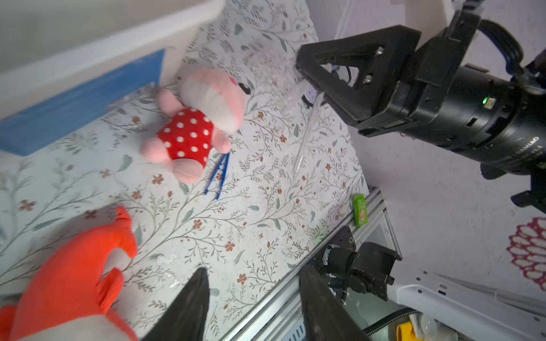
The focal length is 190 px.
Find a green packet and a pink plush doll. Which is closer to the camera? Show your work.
Green packet: at (359, 201), depth ≈ 55.0 cm
Pink plush doll: at (200, 127), depth ≈ 28.8 cm
Comparison: 28.8 < 55.0
Closer: pink plush doll
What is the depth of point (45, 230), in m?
0.239
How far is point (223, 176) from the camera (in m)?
0.361
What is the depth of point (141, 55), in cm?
20.2
